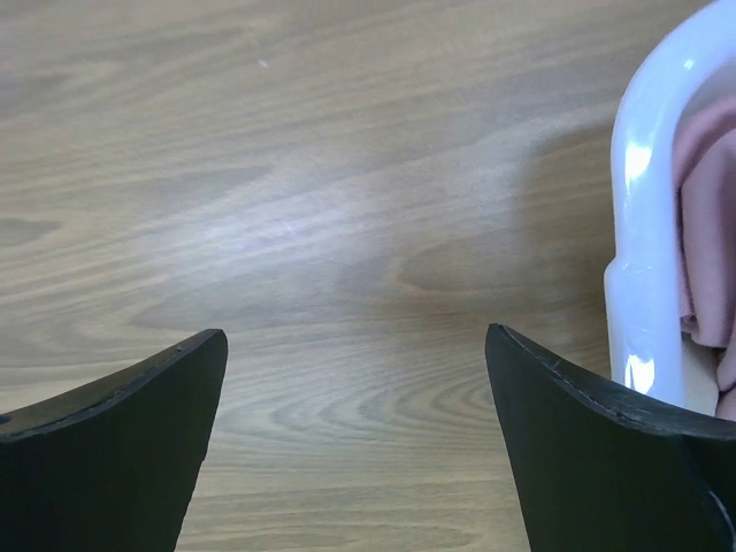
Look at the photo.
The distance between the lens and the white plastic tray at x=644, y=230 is 0.118 m.
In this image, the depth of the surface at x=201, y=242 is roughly 0.250 m.
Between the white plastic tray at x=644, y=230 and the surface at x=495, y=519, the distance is 0.182 m.
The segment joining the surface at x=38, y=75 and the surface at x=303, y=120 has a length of 0.161 m.
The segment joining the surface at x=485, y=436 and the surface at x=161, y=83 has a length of 0.255 m.
